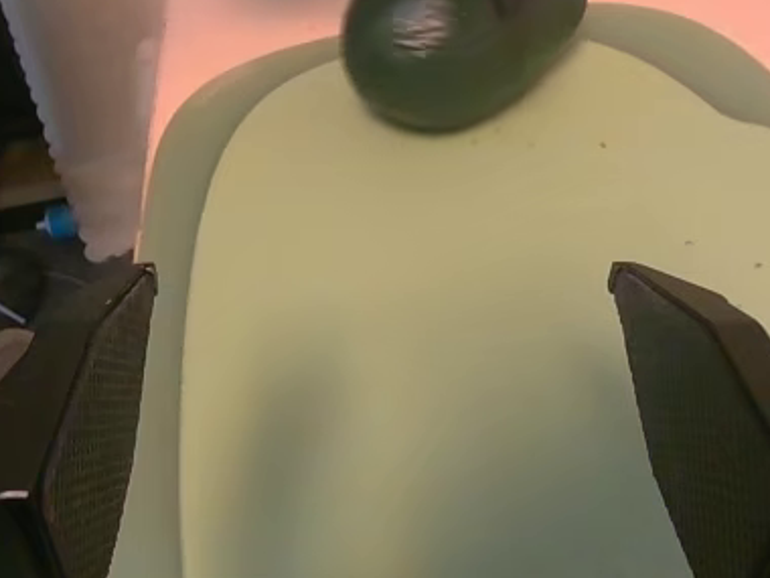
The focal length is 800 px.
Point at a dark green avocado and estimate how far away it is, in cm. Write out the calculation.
Position in the image: (434, 61)
Edge pixels: (345, 23), (560, 52)
Size in the image = sqrt((560 - 345)^2 + (52 - 23)^2) = 217 px
True size ≈ 7.3 cm
Depth = focal length * true size / size in the image = 800 * 7.3 / 217 = 26.9 cm
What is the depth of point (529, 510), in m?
0.169
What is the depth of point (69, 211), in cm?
103.5
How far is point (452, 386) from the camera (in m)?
0.194
